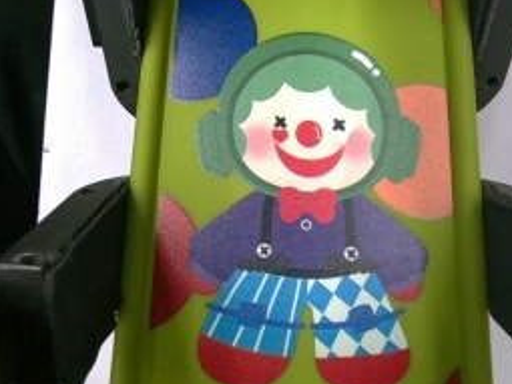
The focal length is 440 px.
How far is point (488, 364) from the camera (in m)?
0.079
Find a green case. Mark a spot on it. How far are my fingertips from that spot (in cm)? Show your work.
Where the fingertips would meet: at (291, 194), depth ≈ 11.2 cm
Green case: at (306, 304), depth ≈ 8.3 cm
Forward = object depth - fingertip depth = 8.3 - 11.2 = -2.9 cm
Right of the fingertips ≈ 0.1 cm
Down from the fingertips ≈ 1.9 cm
Straight-line distance = √(forward² + right² + down²) = √((-2.9)² + 0.1² + 1.9²) = 3.5 cm
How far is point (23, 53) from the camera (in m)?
0.259
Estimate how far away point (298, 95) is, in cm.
8.9
